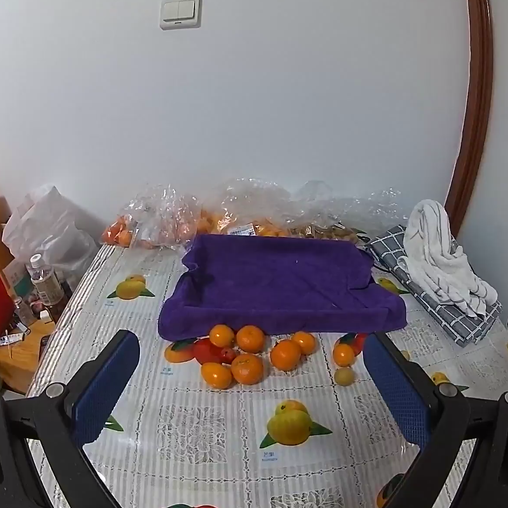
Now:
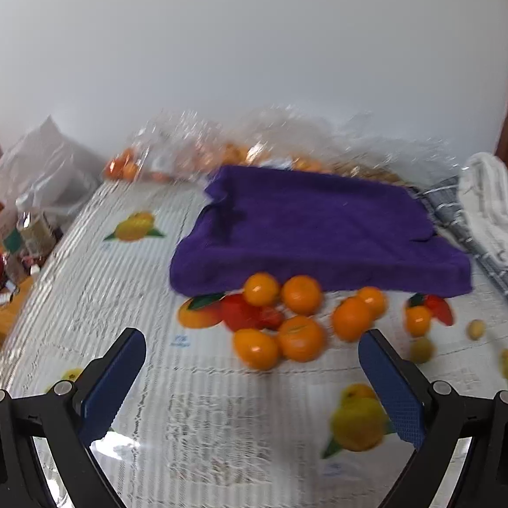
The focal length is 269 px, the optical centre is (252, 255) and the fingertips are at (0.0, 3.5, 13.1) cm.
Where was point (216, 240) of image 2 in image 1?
[191, 300]
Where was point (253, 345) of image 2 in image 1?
[214, 373]
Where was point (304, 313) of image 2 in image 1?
[252, 351]
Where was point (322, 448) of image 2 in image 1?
[261, 441]
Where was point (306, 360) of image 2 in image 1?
[251, 383]
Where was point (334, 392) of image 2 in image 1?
[271, 405]
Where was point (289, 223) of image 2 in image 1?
[249, 282]
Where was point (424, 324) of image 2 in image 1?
[347, 357]
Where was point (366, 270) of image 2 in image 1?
[303, 318]
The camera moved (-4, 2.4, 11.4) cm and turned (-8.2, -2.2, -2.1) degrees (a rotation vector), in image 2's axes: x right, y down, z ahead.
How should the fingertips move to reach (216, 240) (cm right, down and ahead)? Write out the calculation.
Same point in image 1: (191, 300)
Lens distortion: too large to triangulate
Depth by eye ≈ 29.0 cm
Right of the camera = (x − centre x) × depth / focal length = (216 − 252) × 29.0 / 269 = -3.9 cm
Down from the camera = (y − centre y) × depth / focal length = (240 − 255) × 29.0 / 269 = -1.6 cm
From the fingertips = (right, down, depth) − fingertips = (-3.9, -1.6, 29.0) − (0.0, 3.5, 13.1) = (-3.9, -5.1, 15.9) cm
Would closing now pinch that exact spot? no
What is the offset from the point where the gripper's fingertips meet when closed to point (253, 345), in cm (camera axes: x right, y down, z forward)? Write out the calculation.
Same point in image 1: (214, 373)
Lens distortion: too large to triangulate
Depth by eye ≈ 20.6 cm
Right of the camera ≈ 0.1 cm
Down from the camera ≈ 7.2 cm
From the fingertips = (right, down, depth) − fingertips = (0.1, 7.2, 20.6) − (0.0, 3.5, 13.1) = (0.1, 3.7, 7.5) cm
Would closing now pinch that exact spot? no
